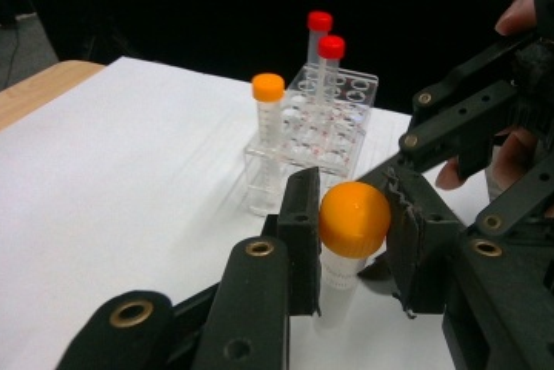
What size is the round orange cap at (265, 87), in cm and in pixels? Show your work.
True size: about 2.0 cm
Endpoints: (253, 87), (283, 87)
Size in pixels = 283 - 253 = 30 px
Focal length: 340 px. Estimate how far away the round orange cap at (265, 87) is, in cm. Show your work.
Distance = focal length * true size / size in pixels = 340 * 2.0 / 30 = 22.7 cm
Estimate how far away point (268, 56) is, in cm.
100.6
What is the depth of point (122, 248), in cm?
25.7
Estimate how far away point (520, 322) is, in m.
0.051
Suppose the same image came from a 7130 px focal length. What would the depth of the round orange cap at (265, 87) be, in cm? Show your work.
Distance = focal length * true size / size in pixels = 7130 * 2.0 / 30 = 475.3 cm
